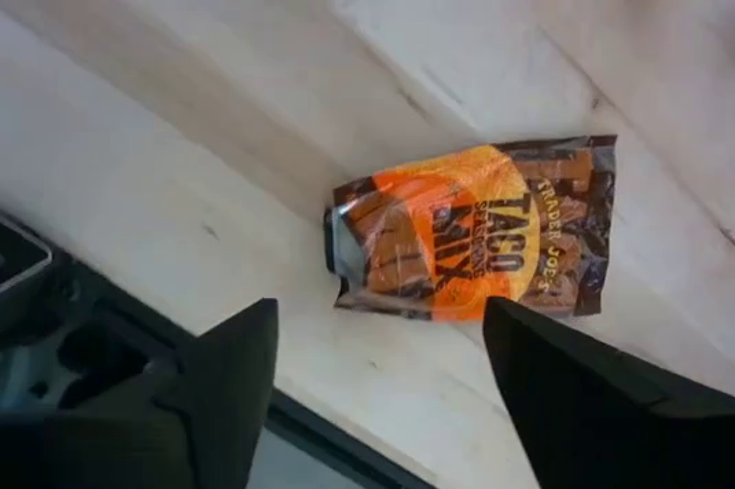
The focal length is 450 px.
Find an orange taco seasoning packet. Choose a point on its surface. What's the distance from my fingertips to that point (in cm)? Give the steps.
Where the fingertips would meet: pixel (393, 321), depth ≈ 10.9 cm
Orange taco seasoning packet: pixel (474, 232), depth ≈ 18.6 cm
Forward = object depth - fingertip depth = 18.6 - 10.9 = 7.7 cm
Right of the fingertips ≈ 4.1 cm
Down from the fingertips ≈ -2.3 cm
Distance = √(forward² + right² + down²) = √(7.7² + 4.1² + (-2.3)²) = 9.0 cm
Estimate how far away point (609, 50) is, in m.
0.177
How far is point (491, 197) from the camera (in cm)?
18.5
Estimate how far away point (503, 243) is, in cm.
19.1
